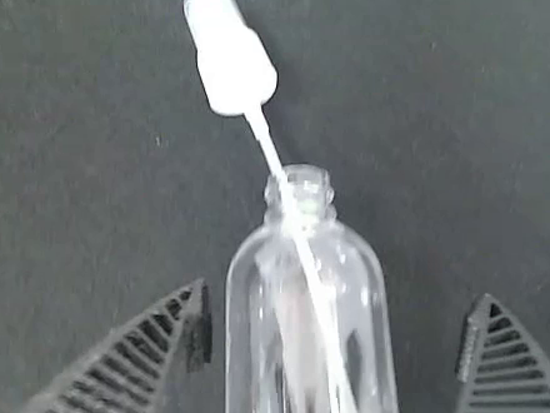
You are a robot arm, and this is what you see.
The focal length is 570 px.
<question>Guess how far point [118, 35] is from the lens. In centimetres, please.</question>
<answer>20.5 cm</answer>
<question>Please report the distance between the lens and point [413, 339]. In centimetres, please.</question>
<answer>17.7 cm</answer>
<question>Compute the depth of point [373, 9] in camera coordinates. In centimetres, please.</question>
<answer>21.0 cm</answer>
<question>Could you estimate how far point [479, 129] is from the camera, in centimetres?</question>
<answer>19.7 cm</answer>
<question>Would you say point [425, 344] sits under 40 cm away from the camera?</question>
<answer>yes</answer>
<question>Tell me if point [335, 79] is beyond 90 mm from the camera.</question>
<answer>yes</answer>
